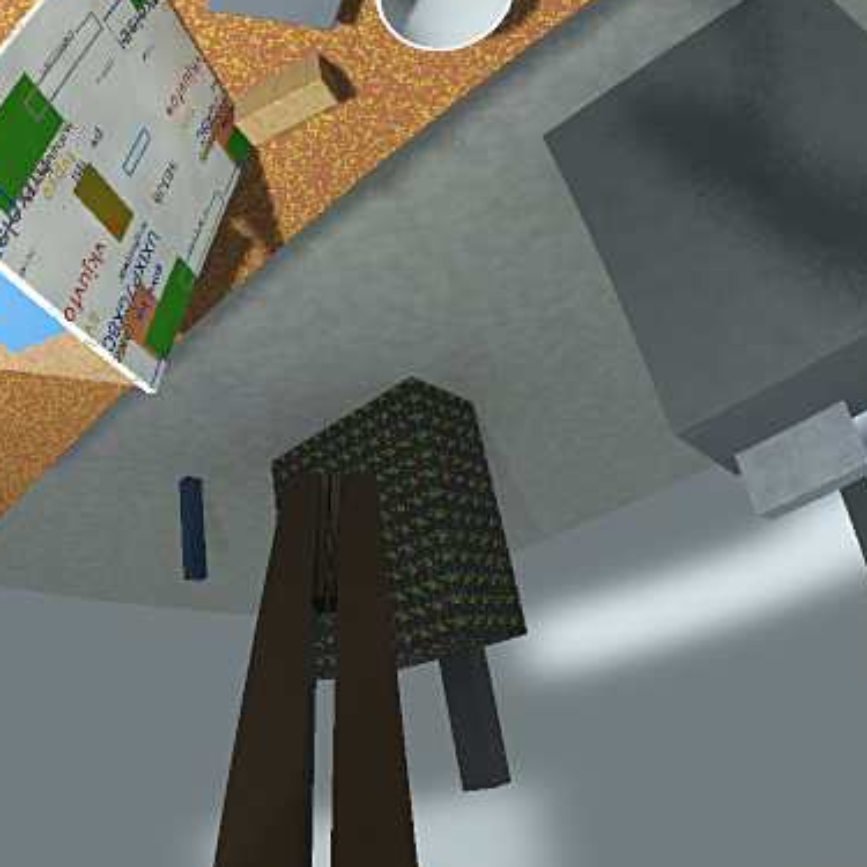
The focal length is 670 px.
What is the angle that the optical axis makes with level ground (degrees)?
25°
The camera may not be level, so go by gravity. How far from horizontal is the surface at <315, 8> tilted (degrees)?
0°
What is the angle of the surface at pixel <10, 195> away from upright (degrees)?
21°
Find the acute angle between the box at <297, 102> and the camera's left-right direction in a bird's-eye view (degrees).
21°
